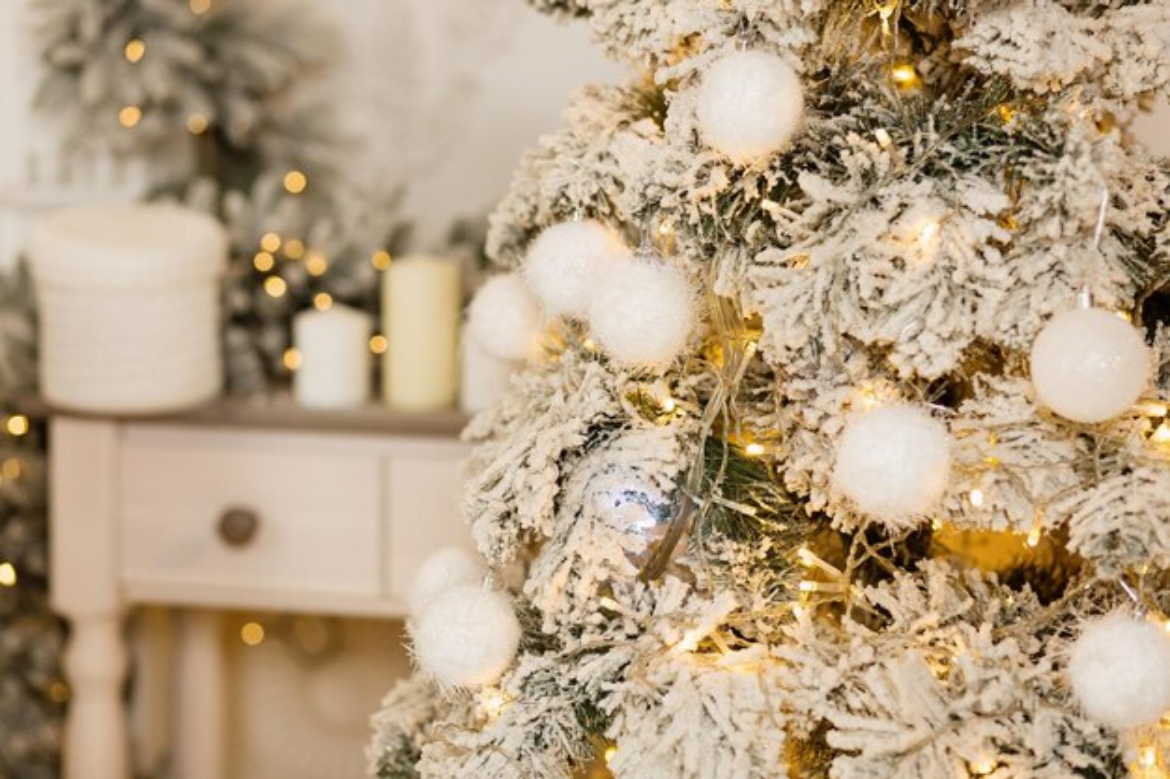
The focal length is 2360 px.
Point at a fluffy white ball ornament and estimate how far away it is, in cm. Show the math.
Location: (894, 464)
Endpoints: (879, 522), (909, 404)
Apparent size = √((909 - 879)² + (522 - 404)²) = 122 px
Physical size ≈ 8.2 cm
Distance = focal length · physical size / apparent size = 2360 · 8.2 / 122 = 158.6 cm
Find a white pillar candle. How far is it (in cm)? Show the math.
Location: (421, 333)
Endpoints: (417, 410), (423, 256)
Apparent size = √((423 - 417)² + (410 - 256)²) = 154 px
Physical size ≈ 14.9 cm
Distance = focal length · physical size / apparent size = 2360 · 14.9 / 154 = 228.3 cm
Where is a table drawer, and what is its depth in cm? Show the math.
Location: (266, 490)
Endpoints: (120, 499), (380, 525)
Apparent size = √((380 - 120)² + (525 - 499)²) = 261 px
Physical size ≈ 25.3 cm
Distance = focal length · physical size / apparent size = 2360 · 25.3 / 261 = 228.8 cm
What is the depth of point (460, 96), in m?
2.593
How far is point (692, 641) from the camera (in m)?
1.677
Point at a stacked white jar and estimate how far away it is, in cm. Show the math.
Location: (129, 307)
Endpoints: (122, 206), (137, 413)
Apparent size = √((137 - 122)² + (413 - 206)²) = 208 px
Physical size ≈ 19.9 cm
Distance = focal length · physical size / apparent size = 2360 · 19.9 / 208 = 225.8 cm
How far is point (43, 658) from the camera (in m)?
2.419
